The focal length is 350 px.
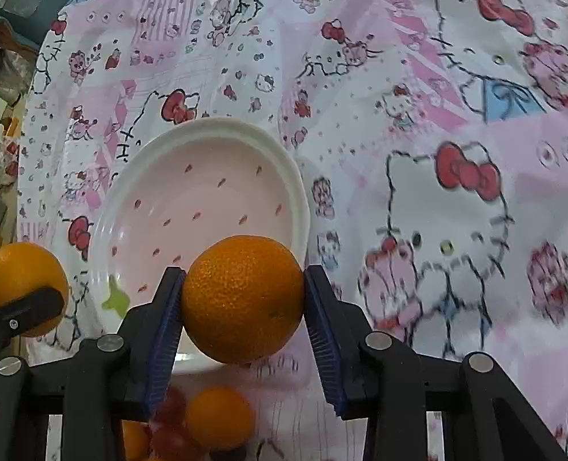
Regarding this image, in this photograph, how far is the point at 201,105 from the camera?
31.1 cm

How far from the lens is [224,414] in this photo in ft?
0.629

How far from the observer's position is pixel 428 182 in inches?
7.92

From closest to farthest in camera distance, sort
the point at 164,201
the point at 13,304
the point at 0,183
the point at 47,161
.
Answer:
the point at 13,304, the point at 164,201, the point at 47,161, the point at 0,183

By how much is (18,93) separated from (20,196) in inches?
95.19

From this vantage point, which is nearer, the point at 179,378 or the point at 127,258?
the point at 179,378

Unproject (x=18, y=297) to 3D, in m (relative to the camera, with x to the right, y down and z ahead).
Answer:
(-0.144, 0.042, 0.151)

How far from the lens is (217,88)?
0.300m

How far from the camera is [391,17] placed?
0.839 feet

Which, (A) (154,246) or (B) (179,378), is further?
(A) (154,246)

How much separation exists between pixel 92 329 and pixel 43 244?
14.4 centimetres

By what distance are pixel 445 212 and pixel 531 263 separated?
6.6 centimetres

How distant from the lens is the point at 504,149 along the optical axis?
7.25 inches

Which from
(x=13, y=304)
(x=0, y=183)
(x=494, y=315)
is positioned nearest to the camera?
(x=13, y=304)

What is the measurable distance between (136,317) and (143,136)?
0.950 feet

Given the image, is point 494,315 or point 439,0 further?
point 439,0

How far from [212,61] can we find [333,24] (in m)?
0.133

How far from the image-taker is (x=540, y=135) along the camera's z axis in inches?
7.02

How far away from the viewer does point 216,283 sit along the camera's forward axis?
0.101m

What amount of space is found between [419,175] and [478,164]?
3.9cm

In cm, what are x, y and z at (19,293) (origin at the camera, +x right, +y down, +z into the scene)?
(-14.8, 4.1, 15.8)

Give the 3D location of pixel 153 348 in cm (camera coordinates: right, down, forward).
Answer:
(-3.0, 2.9, 7.6)

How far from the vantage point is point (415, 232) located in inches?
7.83
